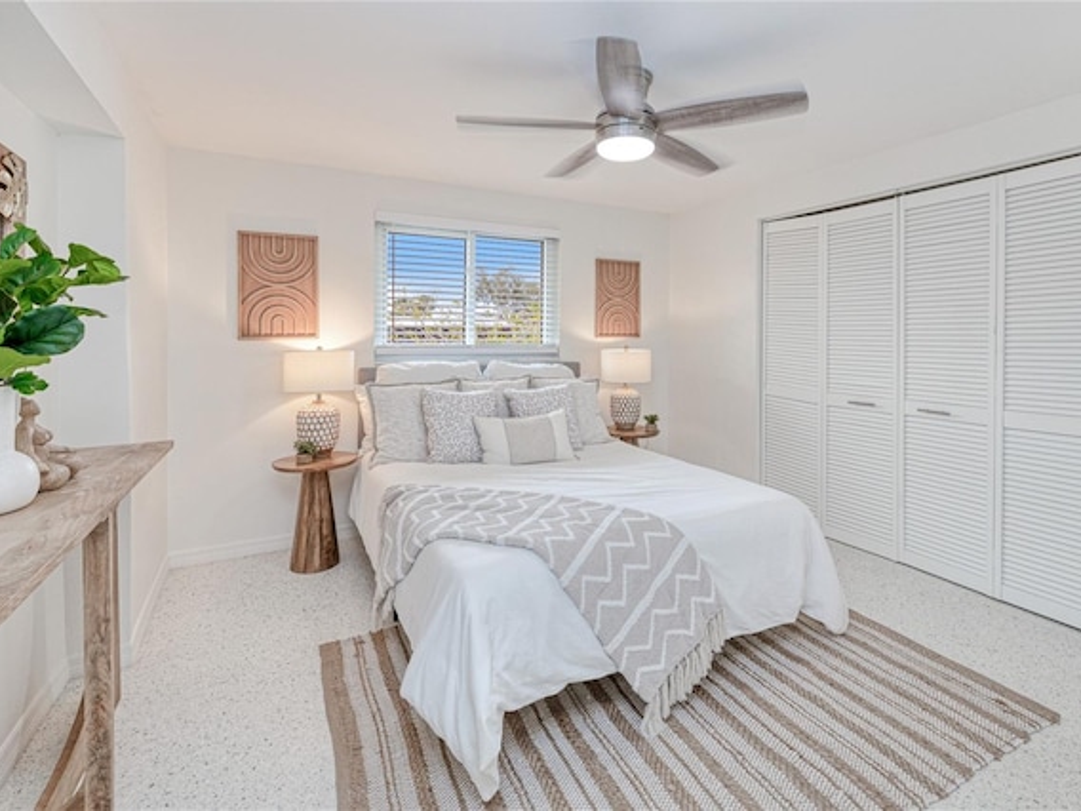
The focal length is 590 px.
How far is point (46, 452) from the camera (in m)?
1.358
